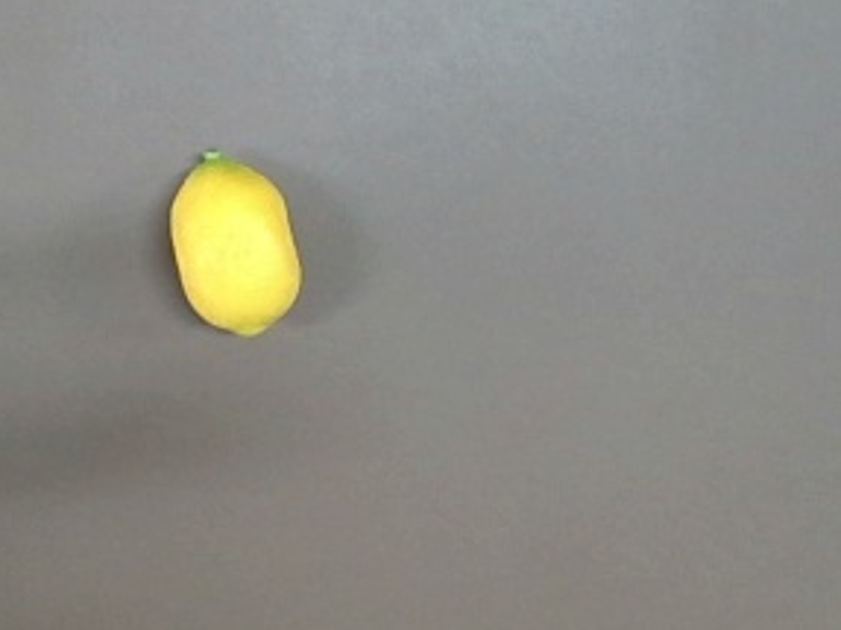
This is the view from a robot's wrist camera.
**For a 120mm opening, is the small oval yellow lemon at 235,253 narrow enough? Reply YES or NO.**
YES

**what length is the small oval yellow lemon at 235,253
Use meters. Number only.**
0.092

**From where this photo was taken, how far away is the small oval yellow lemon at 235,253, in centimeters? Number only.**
53.9

